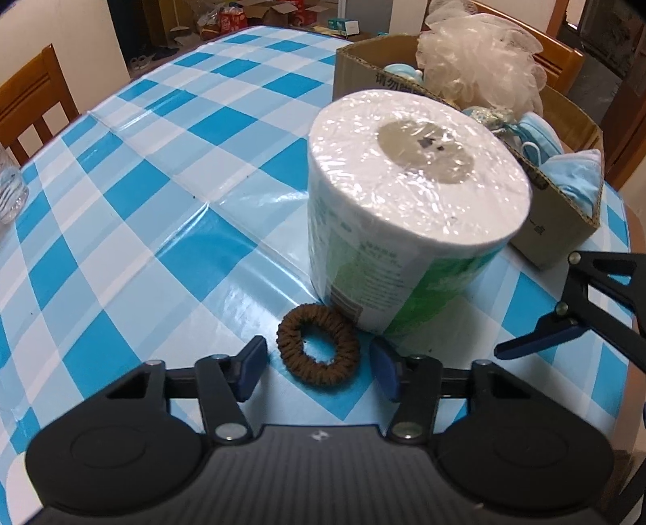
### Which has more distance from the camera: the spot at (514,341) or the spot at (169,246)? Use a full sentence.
Depth comparison of the spot at (169,246) and the spot at (514,341): the farther is the spot at (169,246).

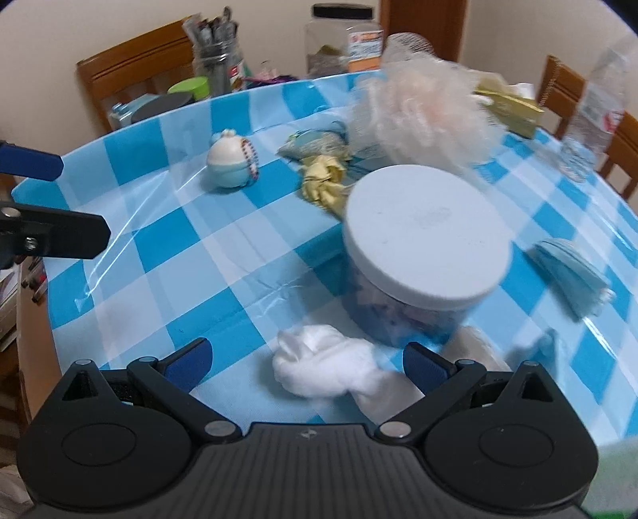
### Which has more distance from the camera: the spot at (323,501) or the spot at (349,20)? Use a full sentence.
Depth comparison of the spot at (349,20) and the spot at (323,501): the farther is the spot at (349,20).

